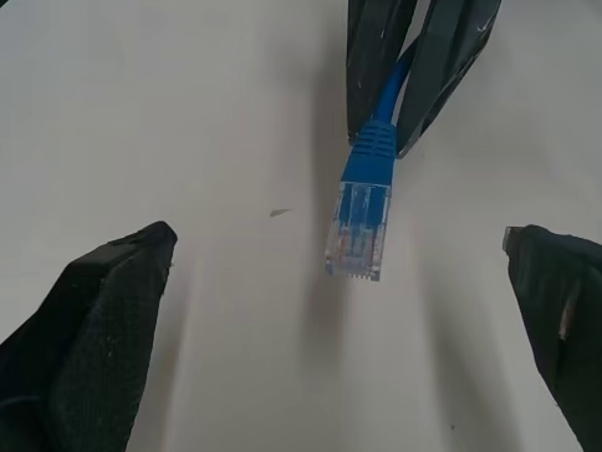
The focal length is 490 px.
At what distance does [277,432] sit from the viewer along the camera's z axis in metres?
0.126

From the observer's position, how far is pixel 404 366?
0.135 m

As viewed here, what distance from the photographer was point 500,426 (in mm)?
125

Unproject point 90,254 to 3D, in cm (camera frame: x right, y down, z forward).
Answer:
(-3.6, 0.5, 8.3)

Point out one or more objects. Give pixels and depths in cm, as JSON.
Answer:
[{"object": "plug", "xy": [356, 228], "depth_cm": 10.8}]

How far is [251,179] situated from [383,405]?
0.086 metres

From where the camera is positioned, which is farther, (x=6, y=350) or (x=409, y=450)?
(x=409, y=450)

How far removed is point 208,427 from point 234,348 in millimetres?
22

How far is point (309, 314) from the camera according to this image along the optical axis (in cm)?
14.4

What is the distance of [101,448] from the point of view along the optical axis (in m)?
0.070

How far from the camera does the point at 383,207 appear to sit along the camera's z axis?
0.354 feet

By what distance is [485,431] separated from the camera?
0.125m

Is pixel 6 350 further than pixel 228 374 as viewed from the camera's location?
No

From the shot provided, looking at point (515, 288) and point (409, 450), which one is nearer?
point (515, 288)

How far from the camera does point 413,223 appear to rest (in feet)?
0.526

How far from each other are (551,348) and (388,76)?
71mm

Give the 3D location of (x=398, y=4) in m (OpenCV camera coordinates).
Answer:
(0.024, -0.055, 0.119)

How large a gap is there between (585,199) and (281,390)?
0.386 ft
